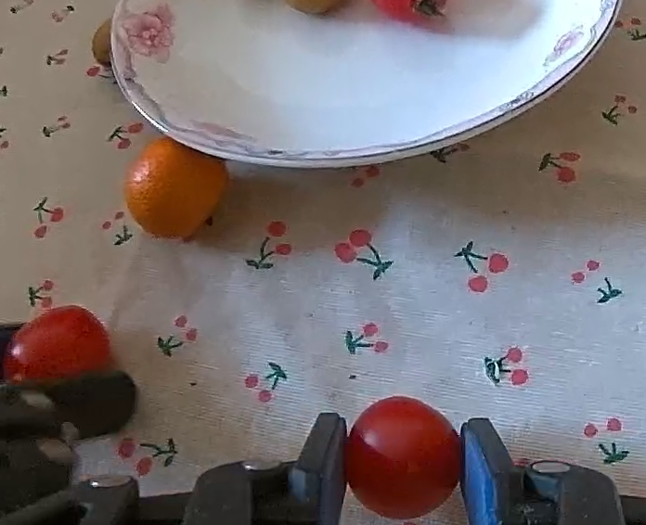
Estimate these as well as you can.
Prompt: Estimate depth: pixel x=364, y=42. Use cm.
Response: 24.2 cm.

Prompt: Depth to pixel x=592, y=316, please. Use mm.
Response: 183 mm.

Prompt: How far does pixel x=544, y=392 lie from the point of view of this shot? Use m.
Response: 0.178 m.

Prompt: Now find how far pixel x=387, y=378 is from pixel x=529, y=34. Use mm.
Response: 128 mm.

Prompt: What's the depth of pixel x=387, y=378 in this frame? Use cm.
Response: 19.0 cm.

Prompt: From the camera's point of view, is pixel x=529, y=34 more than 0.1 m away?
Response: Yes.

